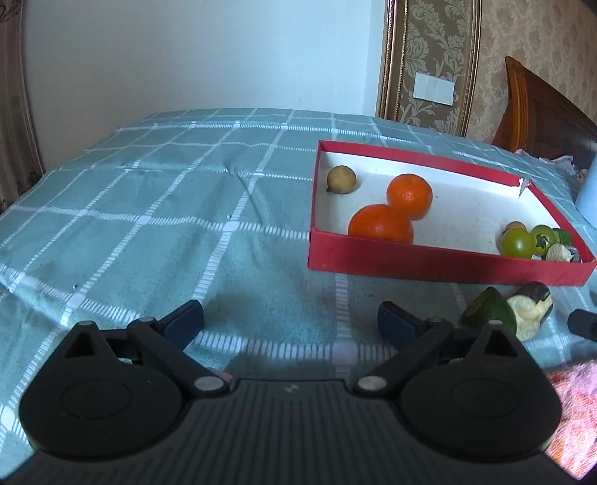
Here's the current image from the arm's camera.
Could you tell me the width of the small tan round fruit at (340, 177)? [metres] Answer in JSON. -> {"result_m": 0.029}
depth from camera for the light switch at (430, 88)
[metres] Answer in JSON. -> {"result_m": 0.749}
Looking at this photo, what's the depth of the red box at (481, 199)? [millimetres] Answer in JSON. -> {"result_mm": 295}
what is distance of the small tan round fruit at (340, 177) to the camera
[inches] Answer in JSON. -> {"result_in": 10.4}
